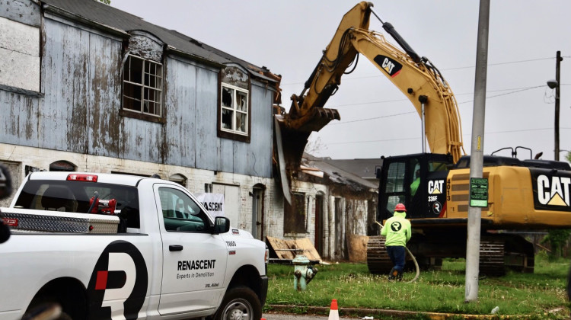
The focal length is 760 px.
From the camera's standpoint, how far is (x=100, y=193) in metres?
8.32

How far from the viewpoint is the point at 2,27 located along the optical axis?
54.9 ft

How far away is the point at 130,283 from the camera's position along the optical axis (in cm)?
764

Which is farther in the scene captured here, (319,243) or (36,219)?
(319,243)

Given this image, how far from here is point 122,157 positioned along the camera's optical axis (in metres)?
19.8

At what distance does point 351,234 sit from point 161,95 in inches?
520

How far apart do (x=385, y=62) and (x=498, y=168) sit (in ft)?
16.8

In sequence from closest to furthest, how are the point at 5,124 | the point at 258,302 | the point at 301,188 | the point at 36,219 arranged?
1. the point at 36,219
2. the point at 258,302
3. the point at 5,124
4. the point at 301,188

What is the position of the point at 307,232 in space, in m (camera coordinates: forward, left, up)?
(28.30, -0.81, -2.67)

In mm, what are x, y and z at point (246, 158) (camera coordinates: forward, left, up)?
(24516, 1262, 61)

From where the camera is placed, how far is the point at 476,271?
12828mm

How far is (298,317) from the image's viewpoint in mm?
12438

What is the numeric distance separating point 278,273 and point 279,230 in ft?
20.5

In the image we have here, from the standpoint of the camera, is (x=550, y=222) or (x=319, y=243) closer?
(x=550, y=222)

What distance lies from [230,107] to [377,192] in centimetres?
1243

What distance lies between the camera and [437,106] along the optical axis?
19781 millimetres

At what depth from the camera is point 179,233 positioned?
8539 mm

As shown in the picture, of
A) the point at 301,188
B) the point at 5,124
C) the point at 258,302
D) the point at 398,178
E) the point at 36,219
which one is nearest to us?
the point at 36,219

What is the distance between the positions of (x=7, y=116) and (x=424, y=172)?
33.6 ft

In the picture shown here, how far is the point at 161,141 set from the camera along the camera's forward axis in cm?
2111

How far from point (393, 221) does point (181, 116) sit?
295 inches

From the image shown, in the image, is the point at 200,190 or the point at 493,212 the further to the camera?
the point at 200,190

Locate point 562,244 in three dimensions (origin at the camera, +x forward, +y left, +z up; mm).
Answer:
(37719, -13709, -4205)
